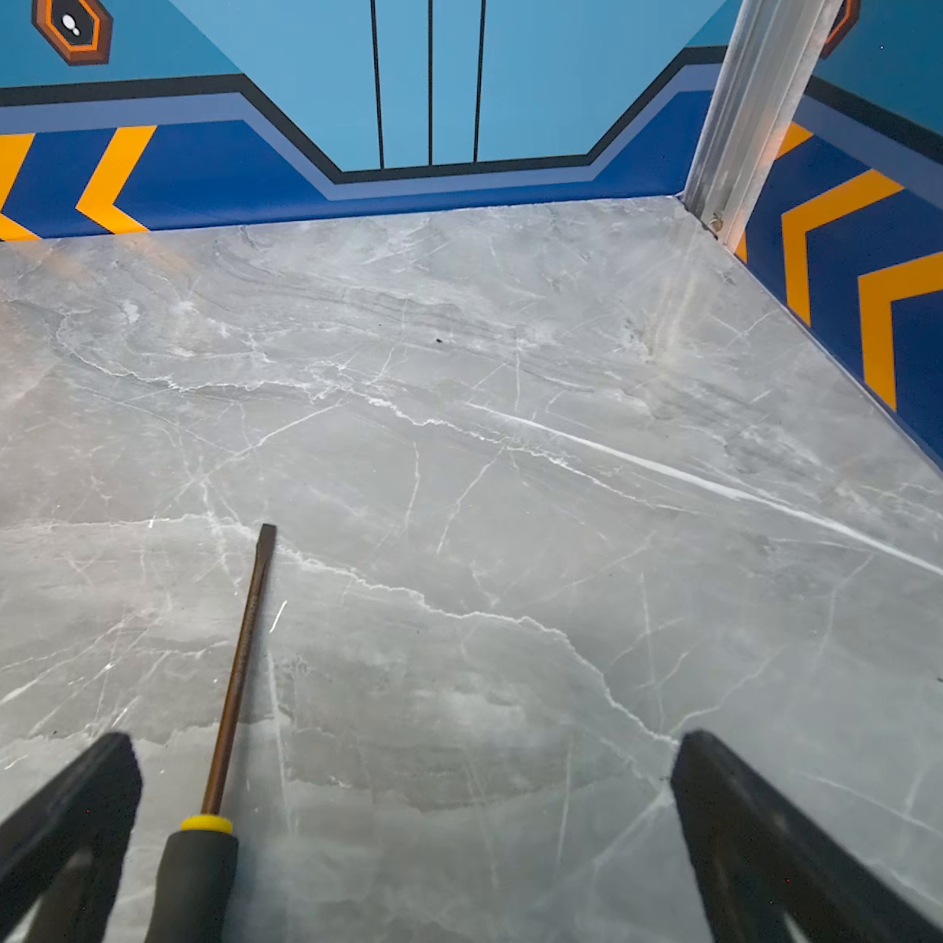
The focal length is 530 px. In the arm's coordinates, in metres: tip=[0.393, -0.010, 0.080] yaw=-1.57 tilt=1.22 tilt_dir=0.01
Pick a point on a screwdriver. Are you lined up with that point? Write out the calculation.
Screwdriver: at (198, 862)
Where the gripper would land if lowered vertically: (420, 840)
Offset right in the image ≈ -0.055 m
Offset up in the image ≈ -0.005 m
Image right, in the arm's axes = (cos(yaw), sin(yaw)) = (cos(-1.57), sin(-1.57)) = (0.001, -1.000)
Image up, in the arm's axes = (-sin(yaw), cos(yaw)) = (1.000, 0.001)
Move = offset right × image right + offset up × image up = -0.055 × (0.001, -1.000) + (-0.005) × (1.000, 0.001) = (-0.005, 0.055) m
Target = tip + move = (0.393, -0.010) + (-0.005, 0.055) = (0.388, 0.045) m
Length of the move = √((-0.005)² + 0.055²) = 0.055 m
Lined up (within 0.02 m)? 0.055 ≥ 0.02, so no
